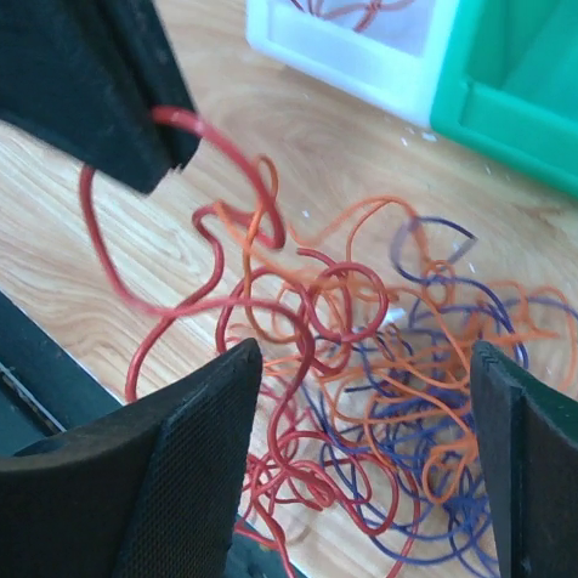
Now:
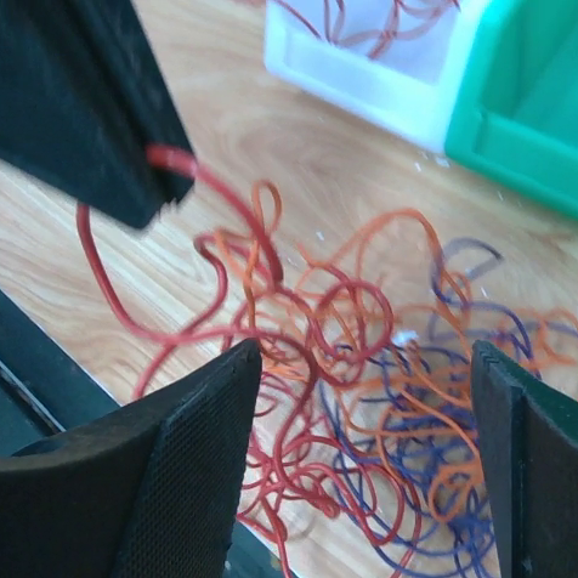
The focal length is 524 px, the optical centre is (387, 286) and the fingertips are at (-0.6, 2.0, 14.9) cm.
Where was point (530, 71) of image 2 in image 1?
[518, 42]
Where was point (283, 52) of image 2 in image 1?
[266, 26]
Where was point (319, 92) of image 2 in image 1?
[304, 67]
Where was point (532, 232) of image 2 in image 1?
[520, 206]
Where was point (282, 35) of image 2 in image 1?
[264, 9]
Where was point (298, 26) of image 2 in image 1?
out of view
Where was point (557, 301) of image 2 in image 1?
[546, 276]
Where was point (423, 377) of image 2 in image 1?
[406, 361]
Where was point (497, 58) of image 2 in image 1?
[482, 28]
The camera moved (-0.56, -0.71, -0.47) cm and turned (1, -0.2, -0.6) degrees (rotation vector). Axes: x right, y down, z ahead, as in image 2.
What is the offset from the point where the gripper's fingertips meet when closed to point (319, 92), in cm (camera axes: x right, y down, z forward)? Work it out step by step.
Same point in image 1: (304, 67)
Lens distortion: small, but there's too little parallax to triangulate reliably
Estimated depth ~ 28.6 cm
Right of the camera = (x - centre x) * depth / focal length = (319 - 387) * 28.6 / 524 = -3.7 cm
Down from the camera = (y - centre y) * depth / focal length = (92 - 286) * 28.6 / 524 = -10.6 cm
From the fingertips = (right, down, depth) - fingertips = (-3.7, -10.6, 28.6) - (-0.6, 2.0, 14.9) = (-3.1, -12.6, 13.7) cm
Between the fingers? no
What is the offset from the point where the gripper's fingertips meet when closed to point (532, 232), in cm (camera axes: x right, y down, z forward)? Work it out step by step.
Same point in image 1: (520, 206)
Lens distortion: small
With the camera's turn undone = (520, 206) rotated by (-1, 0.2, 0.6) degrees = (522, 217)
Shift in y = 217 - 232 = -15 px
Pixels from centre = 217 - 286 = -69 px
Depth = (focal length * move down - pixels from centre * move ahead) / shift = (524 * (-0.71) - (-69) * (-0.47)) / (-15) = (-372.04 - 32.43) / (-15) = -404.47 / (-15) = 27.0 cm
Right of the camera = (x - centre x) * depth / focal length = (532 - 387) * 27.0 / 524 = 7.5 cm
Down from the camera = (y - centre y) * depth / focal length = (232 - 286) * 27.0 / 524 = -2.8 cm
From the fingertips = (right, down, depth) - fingertips = (7.5, -2.8, 27.0) - (-0.6, 2.0, 14.9) = (8.1, -4.8, 12.1) cm
Between the fingers? no
